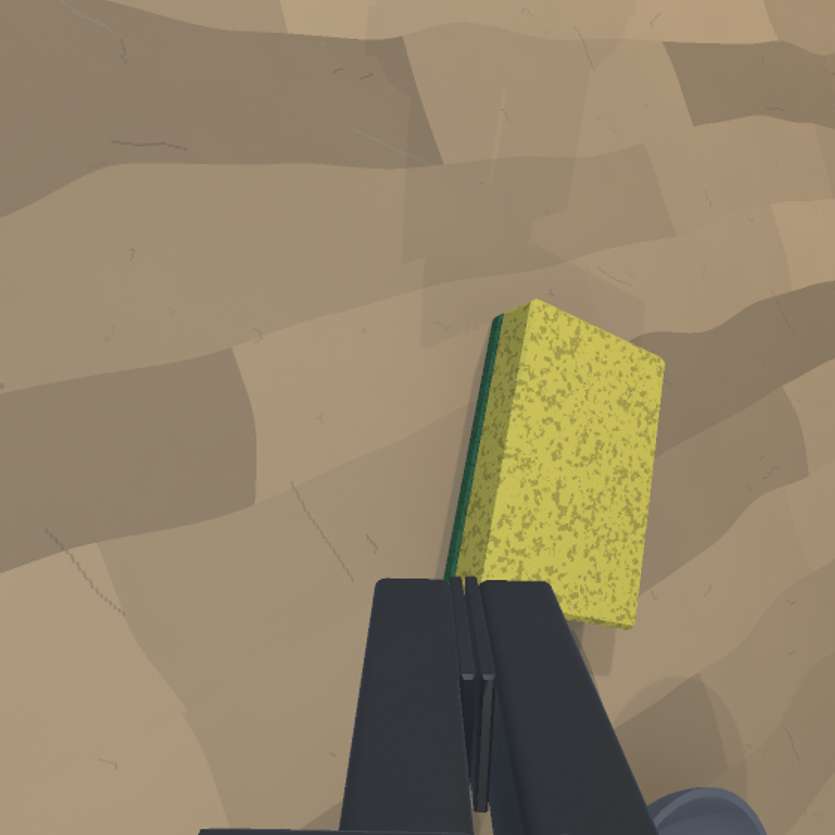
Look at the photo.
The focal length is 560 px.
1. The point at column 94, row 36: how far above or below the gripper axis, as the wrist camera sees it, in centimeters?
up 13
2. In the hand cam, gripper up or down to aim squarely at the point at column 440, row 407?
up
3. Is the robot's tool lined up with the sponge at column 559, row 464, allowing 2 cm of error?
nope
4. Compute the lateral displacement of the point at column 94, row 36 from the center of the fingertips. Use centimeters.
left 10
